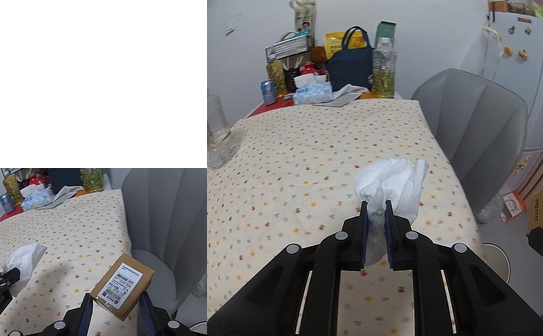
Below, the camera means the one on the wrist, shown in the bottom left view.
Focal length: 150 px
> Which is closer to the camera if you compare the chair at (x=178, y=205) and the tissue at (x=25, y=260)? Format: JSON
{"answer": "tissue"}
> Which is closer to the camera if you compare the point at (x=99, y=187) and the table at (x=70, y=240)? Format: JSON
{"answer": "table at (x=70, y=240)"}
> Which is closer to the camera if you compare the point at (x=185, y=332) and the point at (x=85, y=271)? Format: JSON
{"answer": "point at (x=185, y=332)"}
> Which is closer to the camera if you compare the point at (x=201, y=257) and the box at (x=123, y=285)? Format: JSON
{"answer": "box at (x=123, y=285)"}
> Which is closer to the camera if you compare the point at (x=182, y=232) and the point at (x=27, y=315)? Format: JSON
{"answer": "point at (x=27, y=315)"}
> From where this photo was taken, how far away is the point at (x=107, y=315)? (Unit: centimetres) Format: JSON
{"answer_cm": 21.4}
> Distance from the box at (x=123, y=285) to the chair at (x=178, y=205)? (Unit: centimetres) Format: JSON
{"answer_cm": 50.0}
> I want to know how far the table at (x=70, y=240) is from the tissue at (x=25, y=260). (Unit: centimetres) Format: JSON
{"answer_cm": 18.2}
